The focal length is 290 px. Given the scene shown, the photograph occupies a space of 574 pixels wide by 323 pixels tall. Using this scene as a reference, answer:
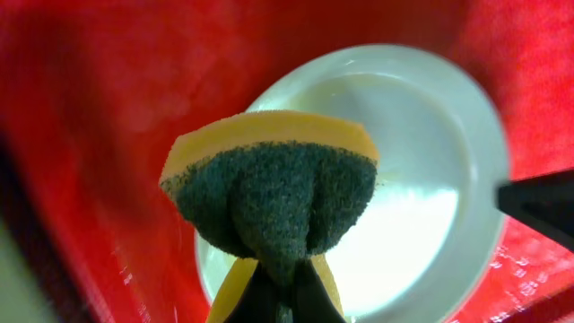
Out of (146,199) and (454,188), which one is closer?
(146,199)

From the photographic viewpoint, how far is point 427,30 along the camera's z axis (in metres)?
0.17

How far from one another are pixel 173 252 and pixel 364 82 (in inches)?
5.48

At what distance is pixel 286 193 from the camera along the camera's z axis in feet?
0.23

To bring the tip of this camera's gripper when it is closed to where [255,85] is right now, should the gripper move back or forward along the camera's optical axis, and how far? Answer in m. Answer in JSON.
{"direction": "forward", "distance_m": 0.054}

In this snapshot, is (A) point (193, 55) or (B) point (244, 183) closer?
(B) point (244, 183)

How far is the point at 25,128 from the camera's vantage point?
12.6 centimetres

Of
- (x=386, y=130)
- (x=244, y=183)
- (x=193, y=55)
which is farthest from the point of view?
(x=386, y=130)

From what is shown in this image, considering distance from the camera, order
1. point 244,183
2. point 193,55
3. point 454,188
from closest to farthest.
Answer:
point 244,183
point 193,55
point 454,188

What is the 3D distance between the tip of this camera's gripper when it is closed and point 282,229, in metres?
0.03

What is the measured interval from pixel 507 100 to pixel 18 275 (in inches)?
11.56

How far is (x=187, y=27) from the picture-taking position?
135mm

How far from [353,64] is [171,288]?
0.16 m

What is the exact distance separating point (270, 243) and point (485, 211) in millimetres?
193

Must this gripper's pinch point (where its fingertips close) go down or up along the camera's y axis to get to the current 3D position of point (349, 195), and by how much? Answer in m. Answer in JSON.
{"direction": "up", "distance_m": 0.025}

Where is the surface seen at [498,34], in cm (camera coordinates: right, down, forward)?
(13.1, -7.9, 17.9)

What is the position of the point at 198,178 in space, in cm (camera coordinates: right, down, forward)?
(-2.1, 0.4, 6.9)

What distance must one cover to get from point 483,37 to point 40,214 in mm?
260

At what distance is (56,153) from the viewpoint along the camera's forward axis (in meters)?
0.13

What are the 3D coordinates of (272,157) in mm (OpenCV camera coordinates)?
(-4, -1, 68)

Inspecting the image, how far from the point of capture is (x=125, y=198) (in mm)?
143

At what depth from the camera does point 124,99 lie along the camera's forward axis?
0.441 feet

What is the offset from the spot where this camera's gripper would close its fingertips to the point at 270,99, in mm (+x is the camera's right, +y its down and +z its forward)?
(-8, -66, 56)

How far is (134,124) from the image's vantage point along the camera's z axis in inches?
5.44

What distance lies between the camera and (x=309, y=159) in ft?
0.23

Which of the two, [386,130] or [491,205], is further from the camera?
[491,205]
